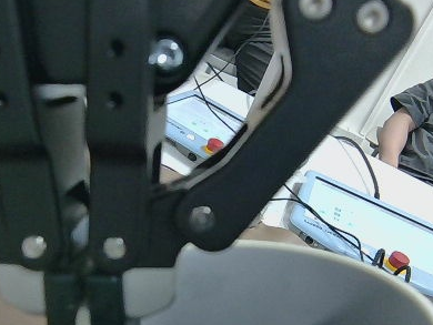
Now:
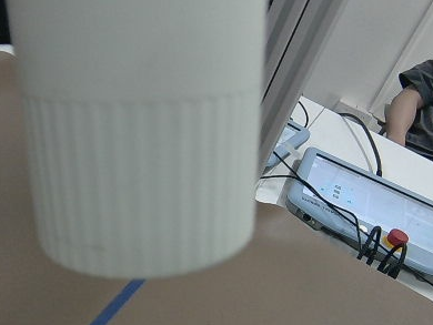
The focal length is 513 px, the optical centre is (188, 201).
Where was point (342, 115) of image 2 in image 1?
[338, 139]
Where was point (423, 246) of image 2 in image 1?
[424, 268]
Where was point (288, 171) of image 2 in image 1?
[289, 194]
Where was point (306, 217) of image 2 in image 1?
[309, 240]
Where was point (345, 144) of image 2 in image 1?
[343, 167]
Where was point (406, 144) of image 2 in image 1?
[399, 166]
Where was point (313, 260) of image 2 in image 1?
hidden
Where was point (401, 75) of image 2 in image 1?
[392, 99]
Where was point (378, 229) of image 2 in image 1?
[382, 251]
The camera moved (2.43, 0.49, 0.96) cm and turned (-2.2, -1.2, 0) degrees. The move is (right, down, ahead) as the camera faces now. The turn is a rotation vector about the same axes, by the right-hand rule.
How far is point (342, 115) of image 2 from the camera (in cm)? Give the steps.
Same point in image 1: (338, 139)
Lens distortion: small
Corrected for the turn = (338, 139) rotated by (2.2, 1.2, 0) degrees = (351, 118)
Disparity in x = 351 − 342 = 9 px, too small to triangulate
Estimated depth ≈ 123.2 cm
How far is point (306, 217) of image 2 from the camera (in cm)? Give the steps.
Same point in image 1: (309, 240)
Lens distortion: small
Corrected for the turn = (309, 240) rotated by (2.2, 1.2, 0) degrees = (320, 220)
Disparity in x = 320 − 306 = 14 px
Pixels from centre = 320 − 188 = 132 px
Depth = (focal length × move right − pixels from centre × move ahead) / disparity = (513 × 2.43 − 132 × 0.96) / 14 = (1246.59 − 126.72) / 14 = 1119.87 / 14 = 80.0 cm
